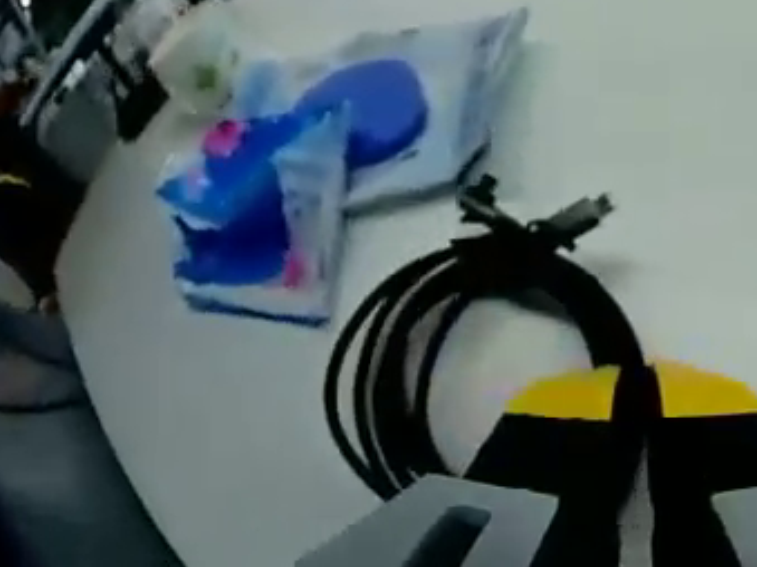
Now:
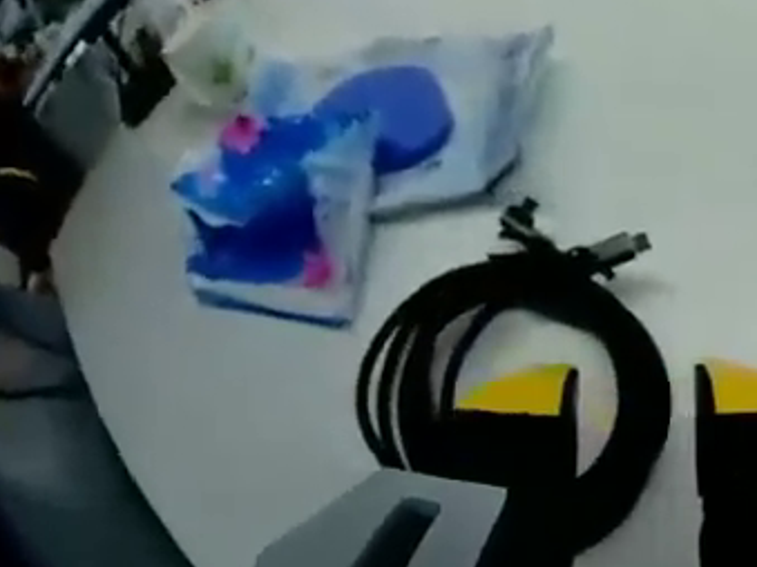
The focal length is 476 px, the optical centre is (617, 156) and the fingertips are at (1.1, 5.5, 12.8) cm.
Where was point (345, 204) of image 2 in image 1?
[317, 199]
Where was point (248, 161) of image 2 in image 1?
[230, 164]
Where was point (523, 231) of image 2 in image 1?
[485, 211]
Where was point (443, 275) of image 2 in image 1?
[409, 265]
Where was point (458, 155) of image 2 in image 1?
[433, 144]
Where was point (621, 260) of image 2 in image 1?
[584, 228]
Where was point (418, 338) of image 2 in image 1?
[391, 332]
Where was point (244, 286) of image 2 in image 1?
[228, 289]
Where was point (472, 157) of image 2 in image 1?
[446, 146]
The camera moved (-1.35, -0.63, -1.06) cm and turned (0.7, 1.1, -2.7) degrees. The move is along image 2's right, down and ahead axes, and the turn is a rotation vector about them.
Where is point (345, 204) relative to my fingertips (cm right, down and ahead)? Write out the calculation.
Same point in image 1: (317, 199)
Lens distortion: too large to triangulate
Depth by eye ≈ 17.5 cm
Right of the camera ≈ -11.4 cm
Down from the camera ≈ 2.0 cm
Offset = (right, down, depth) - fingertips = (-11.4, 2.0, 17.5) - (1.1, 5.5, 12.8) = (-12.5, -3.5, 4.7) cm
Between the fingers? no
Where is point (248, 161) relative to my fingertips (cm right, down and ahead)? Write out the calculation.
Same point in image 1: (230, 164)
Lens distortion: too large to triangulate
Depth by eye ≈ 20.3 cm
Right of the camera ≈ -20.2 cm
Down from the camera ≈ 0.3 cm
Offset = (right, down, depth) - fingertips = (-20.2, 0.3, 20.3) - (1.1, 5.5, 12.8) = (-21.3, -5.2, 7.5) cm
Between the fingers? no
